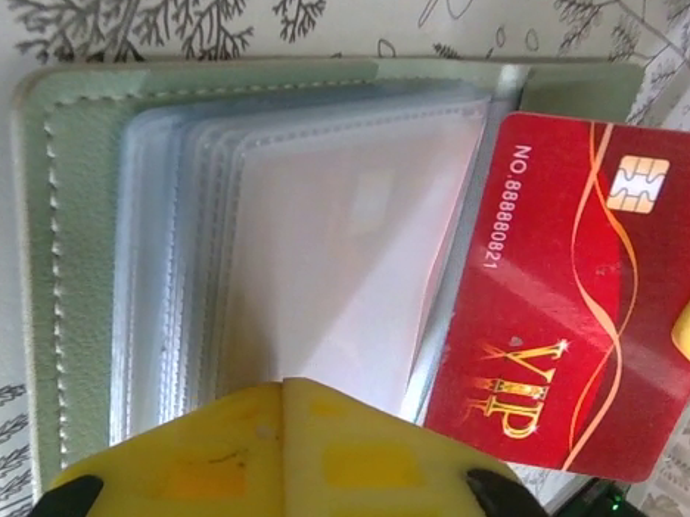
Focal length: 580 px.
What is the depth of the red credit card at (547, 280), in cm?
11.7
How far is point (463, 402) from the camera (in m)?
0.132
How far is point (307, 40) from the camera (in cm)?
8.8
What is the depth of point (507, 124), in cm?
10.7
